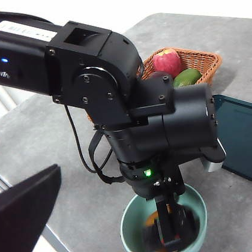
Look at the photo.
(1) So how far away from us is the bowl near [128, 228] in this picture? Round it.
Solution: 0.38 m
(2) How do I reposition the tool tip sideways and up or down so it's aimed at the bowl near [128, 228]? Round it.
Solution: 0.05 m left; 0.23 m down
